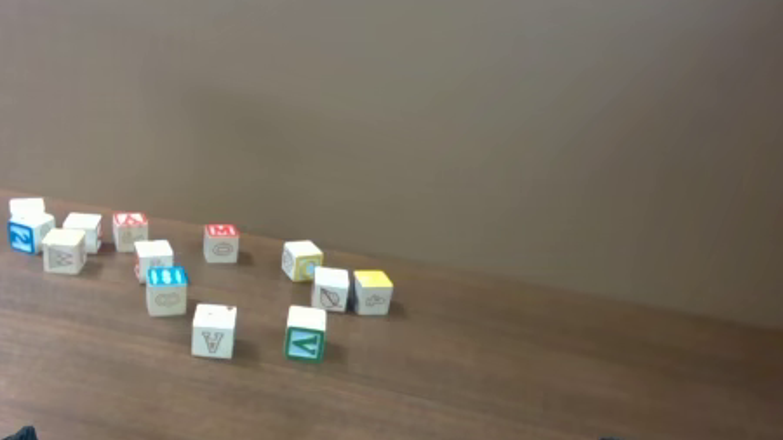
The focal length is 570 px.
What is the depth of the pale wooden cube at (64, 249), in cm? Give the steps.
Physical size ≈ 4.0 cm
Edges: (64, 230), (64, 273)
Size in the image = 273 − 230 = 43 px
Distance from the camera = focal length × physical size / size in the image = 570 × 4.0 / 43 = 53.0 cm
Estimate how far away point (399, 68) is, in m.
0.560
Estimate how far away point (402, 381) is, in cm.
43.9
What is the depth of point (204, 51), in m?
0.577
